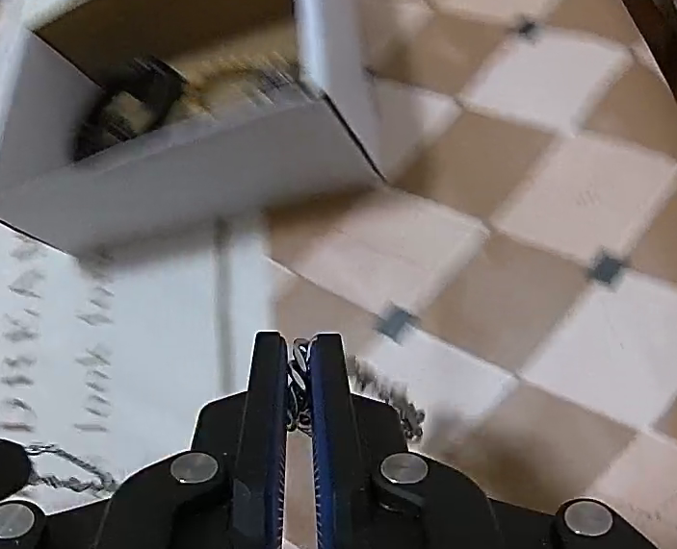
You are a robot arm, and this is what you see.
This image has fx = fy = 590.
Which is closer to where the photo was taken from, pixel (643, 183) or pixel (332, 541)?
Pixel (332, 541).
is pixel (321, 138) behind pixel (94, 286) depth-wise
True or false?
False.
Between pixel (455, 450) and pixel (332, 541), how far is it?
14.2 centimetres.
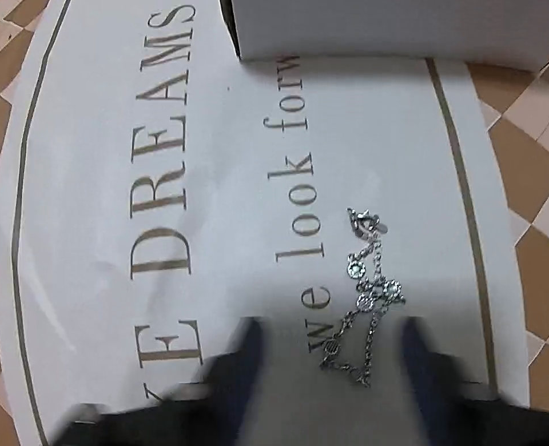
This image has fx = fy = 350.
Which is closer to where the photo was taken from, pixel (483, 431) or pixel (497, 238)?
Pixel (483, 431).
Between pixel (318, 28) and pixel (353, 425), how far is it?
16.9 centimetres.
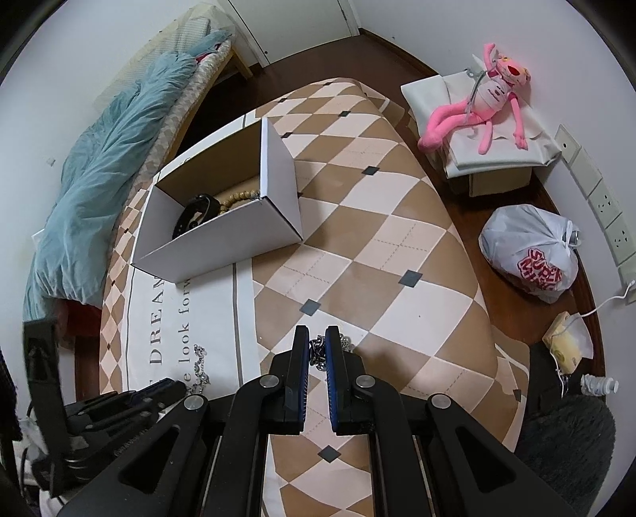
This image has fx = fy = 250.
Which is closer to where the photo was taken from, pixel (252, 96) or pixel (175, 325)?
Pixel (175, 325).
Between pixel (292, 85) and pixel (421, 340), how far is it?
166.1 centimetres.
